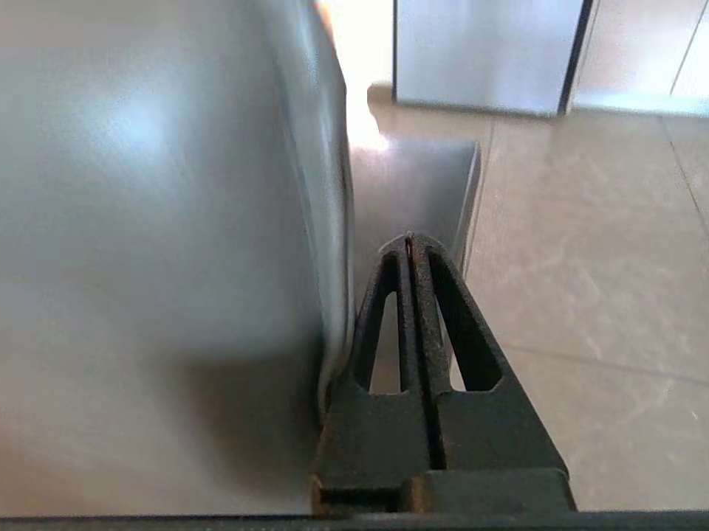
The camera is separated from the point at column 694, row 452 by 0.81 metres.
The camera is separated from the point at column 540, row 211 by 1.36 metres.
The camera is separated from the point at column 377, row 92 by 2.03 metres.
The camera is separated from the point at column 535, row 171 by 1.52 metres.
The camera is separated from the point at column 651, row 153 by 1.55 metres.
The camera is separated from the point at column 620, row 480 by 0.79 metres.
